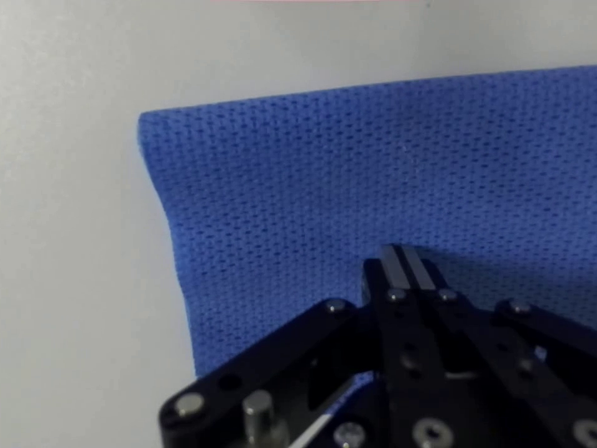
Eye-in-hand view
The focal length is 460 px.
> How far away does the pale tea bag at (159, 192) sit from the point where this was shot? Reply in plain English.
I can't find the pale tea bag in this picture.
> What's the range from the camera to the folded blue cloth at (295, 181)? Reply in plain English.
Roughly 16.4 cm from the viewpoint.
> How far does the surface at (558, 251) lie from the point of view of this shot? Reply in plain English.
It's 16.6 cm away.
